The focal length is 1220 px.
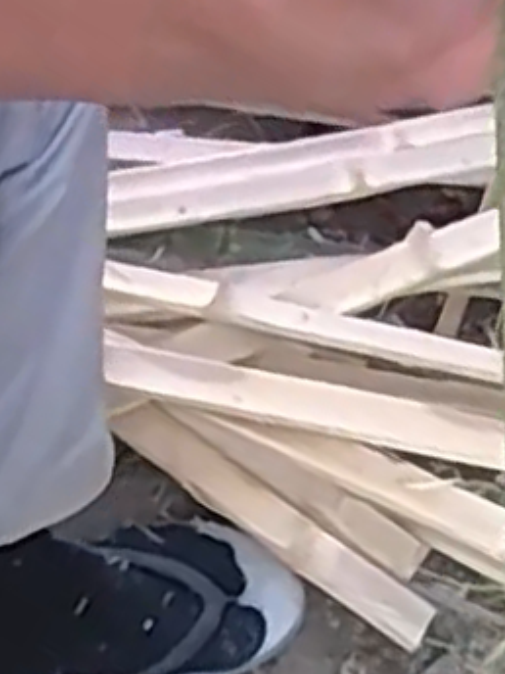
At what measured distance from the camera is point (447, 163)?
92.3cm

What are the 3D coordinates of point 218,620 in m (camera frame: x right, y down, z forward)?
(-0.019, 0.165, 0.758)

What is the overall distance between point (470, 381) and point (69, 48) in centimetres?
58.4

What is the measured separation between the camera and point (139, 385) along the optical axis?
2.599 feet

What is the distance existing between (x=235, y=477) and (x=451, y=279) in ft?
0.698

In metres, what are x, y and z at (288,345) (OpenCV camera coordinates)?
(0.025, 0.005, 0.853)

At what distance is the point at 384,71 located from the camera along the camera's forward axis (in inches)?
10.21

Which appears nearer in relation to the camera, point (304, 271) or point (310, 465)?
point (310, 465)

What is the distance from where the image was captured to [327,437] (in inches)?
30.81

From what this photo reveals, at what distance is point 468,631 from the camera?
798mm

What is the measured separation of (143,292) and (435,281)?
0.206 m

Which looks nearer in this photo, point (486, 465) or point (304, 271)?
point (486, 465)

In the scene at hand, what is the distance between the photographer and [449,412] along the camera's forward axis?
783mm

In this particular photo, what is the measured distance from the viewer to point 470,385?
2.743 ft

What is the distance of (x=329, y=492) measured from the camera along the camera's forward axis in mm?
790

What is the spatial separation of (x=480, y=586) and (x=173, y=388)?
23.4 centimetres

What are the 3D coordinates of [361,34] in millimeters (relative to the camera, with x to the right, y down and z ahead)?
(23, -63, 251)

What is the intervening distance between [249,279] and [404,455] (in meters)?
0.169

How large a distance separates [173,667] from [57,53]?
529 mm

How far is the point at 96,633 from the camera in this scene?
0.719 metres
